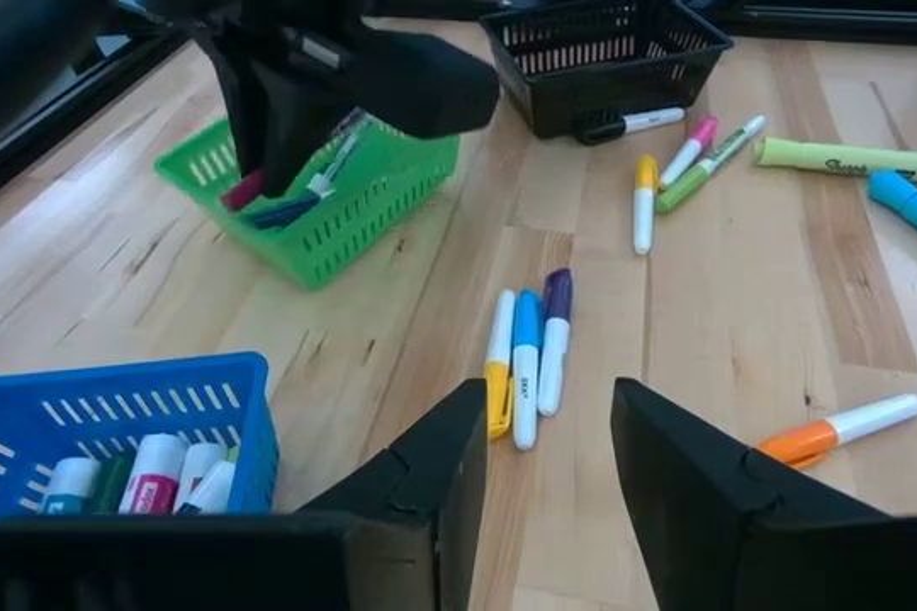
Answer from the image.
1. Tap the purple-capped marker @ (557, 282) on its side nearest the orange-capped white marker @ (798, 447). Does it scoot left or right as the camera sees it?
left
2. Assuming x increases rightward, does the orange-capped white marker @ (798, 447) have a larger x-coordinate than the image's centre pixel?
yes
